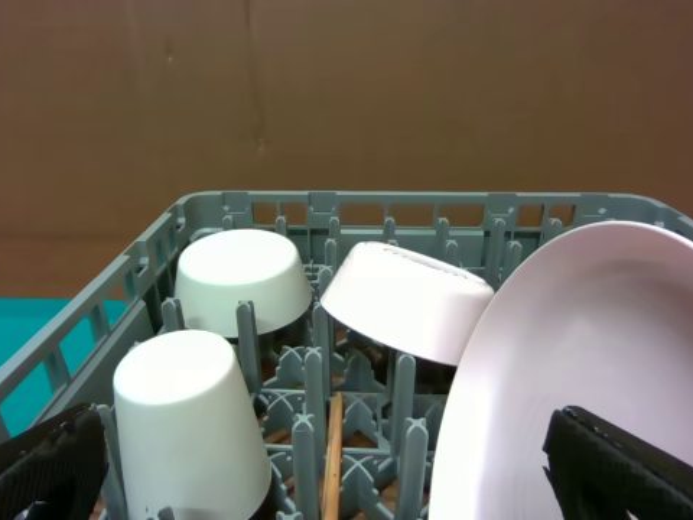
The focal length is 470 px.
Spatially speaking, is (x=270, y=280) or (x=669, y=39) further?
(x=669, y=39)

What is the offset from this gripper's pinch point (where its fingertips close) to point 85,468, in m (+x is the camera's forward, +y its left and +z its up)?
(-0.009, 0.045, -0.005)

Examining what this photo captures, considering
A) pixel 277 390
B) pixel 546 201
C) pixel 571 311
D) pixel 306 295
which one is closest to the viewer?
pixel 571 311

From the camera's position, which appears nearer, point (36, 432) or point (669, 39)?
point (36, 432)

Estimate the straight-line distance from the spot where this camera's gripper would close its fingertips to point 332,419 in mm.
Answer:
224

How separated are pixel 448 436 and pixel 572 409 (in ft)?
0.53

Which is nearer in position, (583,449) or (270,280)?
(583,449)

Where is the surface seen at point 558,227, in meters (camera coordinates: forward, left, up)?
(0.502, -0.223, 0.034)

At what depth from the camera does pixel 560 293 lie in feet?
0.68

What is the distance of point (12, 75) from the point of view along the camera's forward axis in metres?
0.57

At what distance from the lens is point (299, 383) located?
1.199 ft

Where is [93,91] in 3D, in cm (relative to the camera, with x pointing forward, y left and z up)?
(57.1, 31.9, 21.2)

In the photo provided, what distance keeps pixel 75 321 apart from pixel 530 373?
0.27 metres

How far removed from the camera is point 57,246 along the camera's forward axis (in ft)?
2.08

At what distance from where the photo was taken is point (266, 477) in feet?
0.83

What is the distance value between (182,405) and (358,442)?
0.499 ft

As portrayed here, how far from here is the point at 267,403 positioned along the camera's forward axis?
34.1cm

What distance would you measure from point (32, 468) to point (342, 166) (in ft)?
1.80

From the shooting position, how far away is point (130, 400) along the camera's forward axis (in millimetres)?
201

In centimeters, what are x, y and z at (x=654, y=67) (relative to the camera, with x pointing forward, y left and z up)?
(52.7, -34.0, 21.3)

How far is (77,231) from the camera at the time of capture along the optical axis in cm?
65.9

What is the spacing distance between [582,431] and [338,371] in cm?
29.8

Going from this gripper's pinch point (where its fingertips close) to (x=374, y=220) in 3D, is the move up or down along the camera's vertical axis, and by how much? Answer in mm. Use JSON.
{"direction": "up", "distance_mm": 79}

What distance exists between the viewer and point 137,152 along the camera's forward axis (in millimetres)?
601

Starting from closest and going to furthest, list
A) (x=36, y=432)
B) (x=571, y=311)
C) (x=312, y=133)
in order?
(x=36, y=432) < (x=571, y=311) < (x=312, y=133)

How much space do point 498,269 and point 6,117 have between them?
648 mm

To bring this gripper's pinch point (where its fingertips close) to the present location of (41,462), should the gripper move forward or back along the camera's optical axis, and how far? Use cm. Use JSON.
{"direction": "back", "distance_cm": 2.3}
